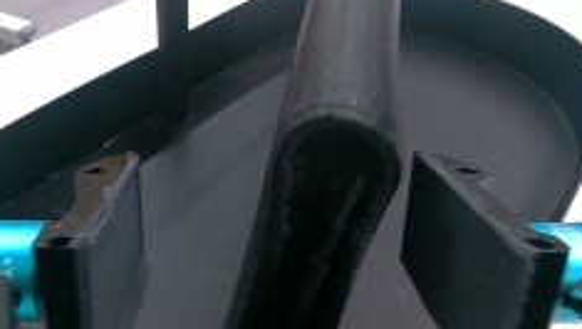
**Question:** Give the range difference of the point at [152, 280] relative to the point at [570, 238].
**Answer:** 8.0 cm

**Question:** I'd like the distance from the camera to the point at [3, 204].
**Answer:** 17.3 cm

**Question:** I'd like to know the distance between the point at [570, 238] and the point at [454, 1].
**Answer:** 22.2 cm

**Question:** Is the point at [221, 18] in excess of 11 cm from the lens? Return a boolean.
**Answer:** true

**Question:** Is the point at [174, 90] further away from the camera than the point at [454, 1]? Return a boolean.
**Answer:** false

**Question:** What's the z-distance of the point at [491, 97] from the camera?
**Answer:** 26.2 cm

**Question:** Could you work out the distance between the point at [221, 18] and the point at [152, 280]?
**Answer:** 12.9 cm

